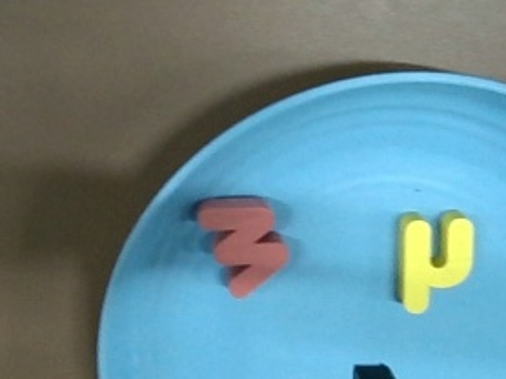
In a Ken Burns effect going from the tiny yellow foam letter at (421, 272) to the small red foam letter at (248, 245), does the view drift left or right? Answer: Left
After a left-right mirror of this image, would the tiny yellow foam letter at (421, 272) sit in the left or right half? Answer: Left
